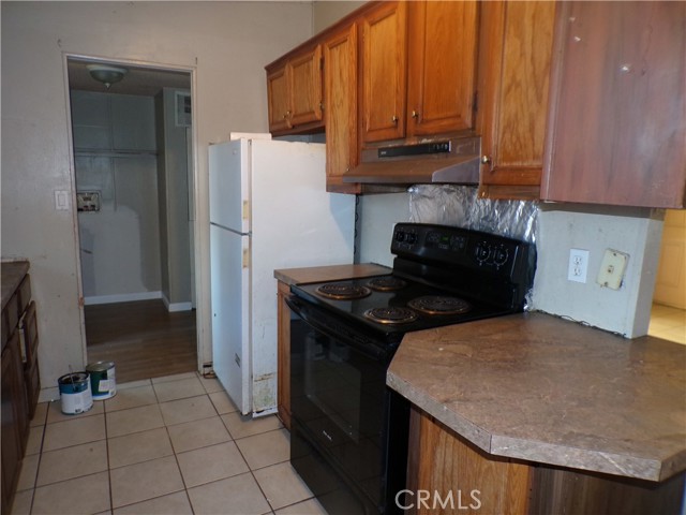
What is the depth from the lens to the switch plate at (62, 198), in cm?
283.3
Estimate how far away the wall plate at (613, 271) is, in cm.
162.7
